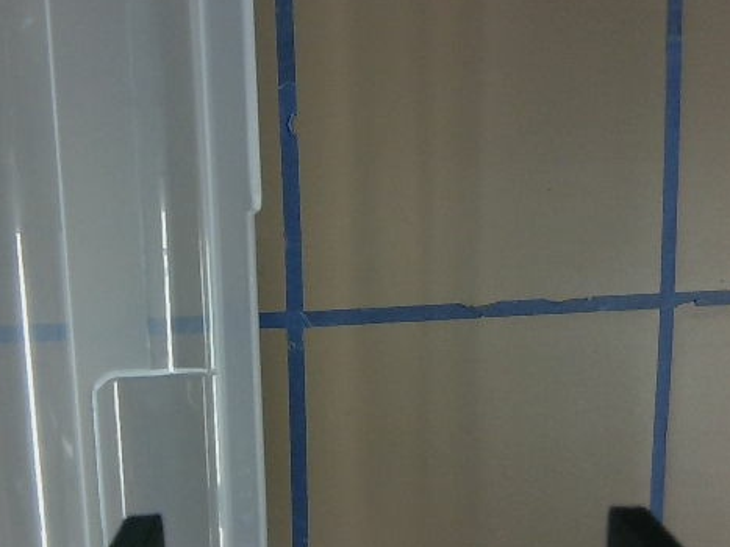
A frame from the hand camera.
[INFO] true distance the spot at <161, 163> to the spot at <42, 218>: 7.1 centimetres
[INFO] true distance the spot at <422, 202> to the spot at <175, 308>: 15.5 centimetres
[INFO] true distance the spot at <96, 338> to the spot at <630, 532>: 33.4 centimetres
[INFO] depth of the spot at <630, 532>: 13.7 centimetres
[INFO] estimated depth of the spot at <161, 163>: 39.4 centimetres
